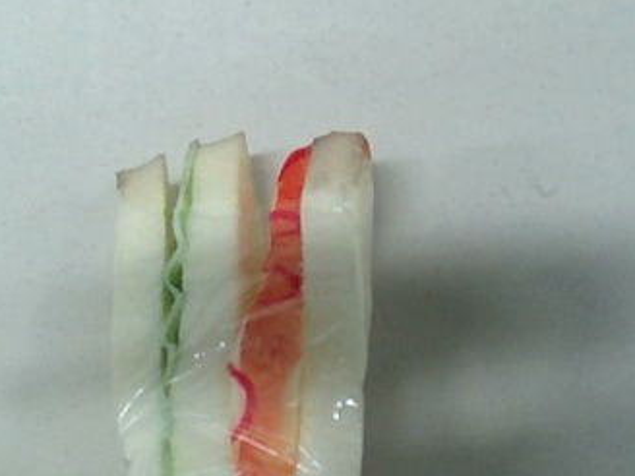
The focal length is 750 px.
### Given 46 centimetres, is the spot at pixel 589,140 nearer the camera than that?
Yes.

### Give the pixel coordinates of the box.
Not in view.

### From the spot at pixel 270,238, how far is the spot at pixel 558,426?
Around 10.9 centimetres.

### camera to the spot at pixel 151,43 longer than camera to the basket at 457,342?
Can't see any basket.

